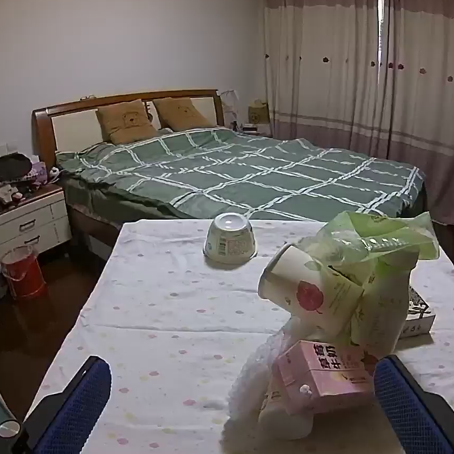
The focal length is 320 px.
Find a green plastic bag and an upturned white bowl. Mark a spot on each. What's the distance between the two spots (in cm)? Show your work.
Green plastic bag: pixel (377, 236), depth ≈ 26.9 cm
Upturned white bowl: pixel (229, 239), depth ≈ 52.1 cm
Offset in the image plane ≈ 13.9 cm
Depth offset = 52.1 - 26.9 = 25.2 cm
Straight-line distance = sqrt(offset in the image plane^2 + depth offset^2) = sqrt(13.9^2 + 25.2^2) = 28.8 cm
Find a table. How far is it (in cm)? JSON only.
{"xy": [156, 451], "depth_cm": 25.4}
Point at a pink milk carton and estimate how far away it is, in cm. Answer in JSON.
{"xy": [322, 380], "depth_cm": 22.6}
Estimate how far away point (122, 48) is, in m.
2.089
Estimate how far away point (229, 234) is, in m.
0.519
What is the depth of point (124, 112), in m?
2.204
